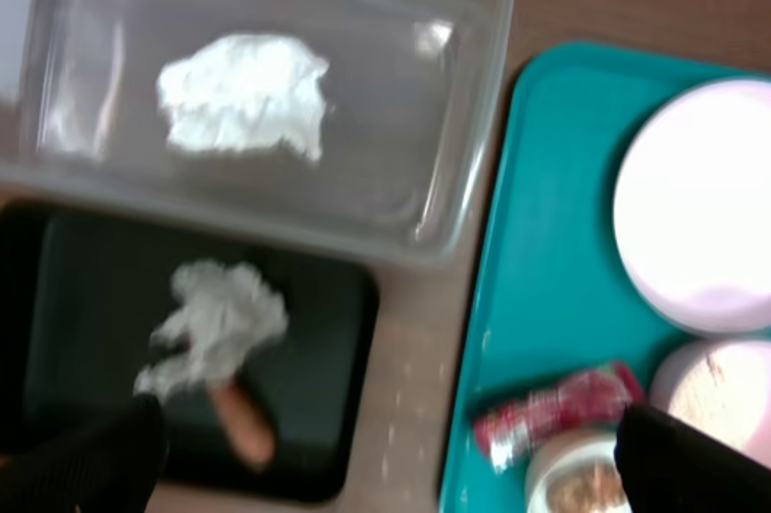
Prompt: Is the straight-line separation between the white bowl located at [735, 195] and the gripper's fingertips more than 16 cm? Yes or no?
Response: yes

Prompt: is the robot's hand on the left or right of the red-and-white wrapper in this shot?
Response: left

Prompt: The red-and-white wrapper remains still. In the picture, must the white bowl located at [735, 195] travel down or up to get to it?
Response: down

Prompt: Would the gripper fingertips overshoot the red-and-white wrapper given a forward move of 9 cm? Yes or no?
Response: no

